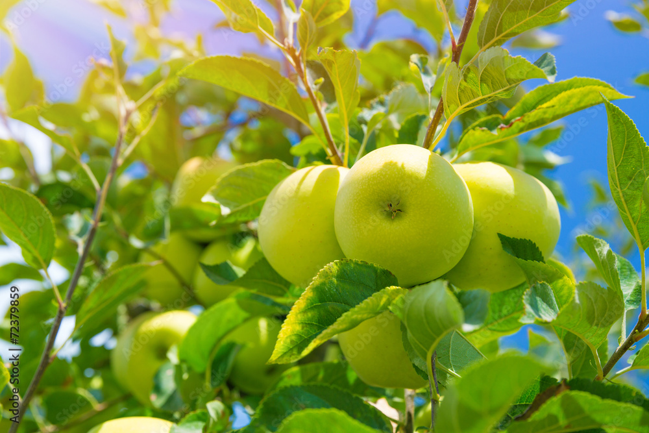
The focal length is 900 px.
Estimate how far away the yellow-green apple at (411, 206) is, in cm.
42.0
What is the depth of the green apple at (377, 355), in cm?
46.5
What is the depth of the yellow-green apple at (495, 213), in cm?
44.8
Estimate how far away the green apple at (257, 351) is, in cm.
66.2
